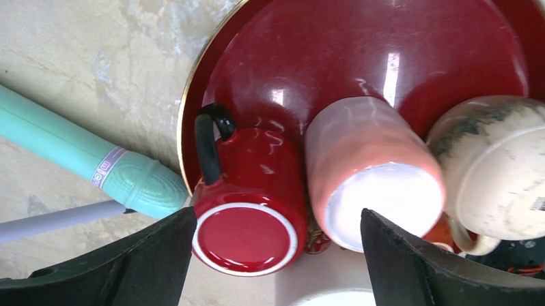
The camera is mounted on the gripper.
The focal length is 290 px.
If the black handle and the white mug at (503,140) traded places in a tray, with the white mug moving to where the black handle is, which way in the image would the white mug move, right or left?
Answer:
Left.
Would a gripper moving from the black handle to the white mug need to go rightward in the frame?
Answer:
Yes.
